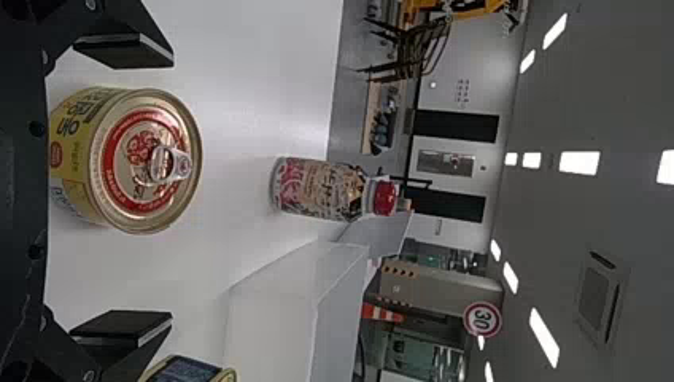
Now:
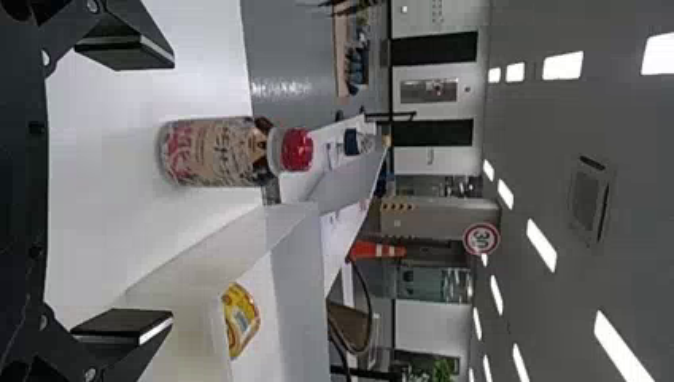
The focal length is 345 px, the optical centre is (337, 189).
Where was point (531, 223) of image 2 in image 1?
[535, 312]
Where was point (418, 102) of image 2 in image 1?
[434, 172]
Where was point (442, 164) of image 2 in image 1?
[449, 237]
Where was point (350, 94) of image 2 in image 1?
[372, 154]
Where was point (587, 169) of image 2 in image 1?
[597, 265]
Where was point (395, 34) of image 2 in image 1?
[420, 105]
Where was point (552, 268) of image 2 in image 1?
[553, 363]
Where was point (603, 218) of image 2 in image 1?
[611, 319]
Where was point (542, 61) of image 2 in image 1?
[560, 154]
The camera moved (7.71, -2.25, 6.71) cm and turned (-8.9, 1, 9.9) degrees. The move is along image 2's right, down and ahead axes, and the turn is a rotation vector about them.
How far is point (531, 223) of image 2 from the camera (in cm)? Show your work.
In image 1: (535, 312)
Lens distortion: small
Without the rotation = (535, 312) rotated by (8.9, -1, -9.9) degrees = (533, 221)
Shift in x = 533 − 531 = 2 px, too small to triangulate
Estimated depth ≈ 536.3 cm
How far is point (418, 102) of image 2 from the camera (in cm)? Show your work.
In image 1: (434, 172)
Lens distortion: small
Without the rotation = (434, 172) rotated by (8.9, -1, -9.9) degrees = (421, 101)
Shift in x = 421 − 418 = 3 px, too small to triangulate
Estimated depth ≈ 979.2 cm
